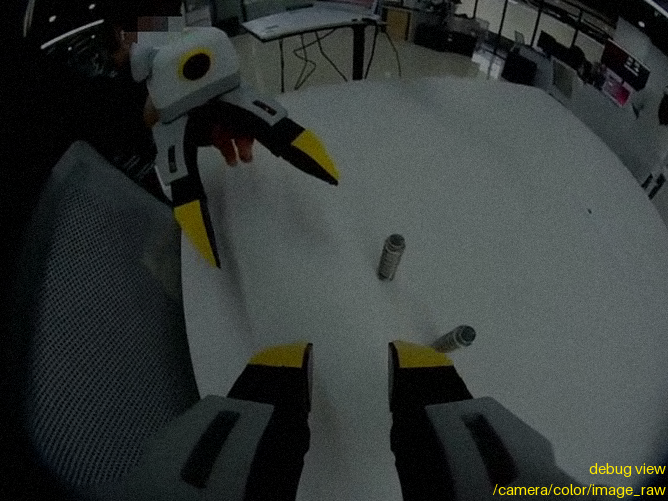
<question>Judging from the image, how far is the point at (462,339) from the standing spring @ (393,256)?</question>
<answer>8.1 centimetres</answer>
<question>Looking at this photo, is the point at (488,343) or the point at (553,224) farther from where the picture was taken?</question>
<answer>the point at (553,224)</answer>
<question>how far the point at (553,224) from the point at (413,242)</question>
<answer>22.7 centimetres</answer>
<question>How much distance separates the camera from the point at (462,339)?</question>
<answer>13.6 centimetres</answer>
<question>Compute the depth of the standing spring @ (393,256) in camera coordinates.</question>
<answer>18.7 centimetres</answer>
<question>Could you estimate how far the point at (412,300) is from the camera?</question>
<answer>21.0 centimetres</answer>
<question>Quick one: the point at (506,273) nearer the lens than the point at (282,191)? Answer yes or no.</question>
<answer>yes</answer>
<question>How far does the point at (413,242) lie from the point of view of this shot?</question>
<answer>24.1 centimetres</answer>
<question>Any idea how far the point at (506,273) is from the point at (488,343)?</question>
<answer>8.1 centimetres</answer>
